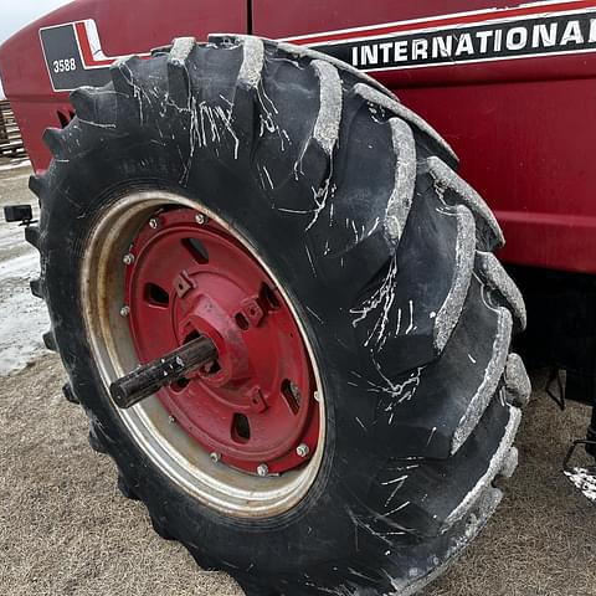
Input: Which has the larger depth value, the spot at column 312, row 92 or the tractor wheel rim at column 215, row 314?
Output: The tractor wheel rim at column 215, row 314 sits farther back.
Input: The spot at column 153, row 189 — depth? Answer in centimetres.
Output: It's 258.7 centimetres away.
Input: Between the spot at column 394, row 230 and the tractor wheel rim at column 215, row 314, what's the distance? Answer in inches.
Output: Roughly 30.2 inches in a straight line.
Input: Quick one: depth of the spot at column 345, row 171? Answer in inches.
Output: 87.2 inches from the camera.
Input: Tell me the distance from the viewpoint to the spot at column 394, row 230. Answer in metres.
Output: Roughly 2.152 metres from the viewpoint.
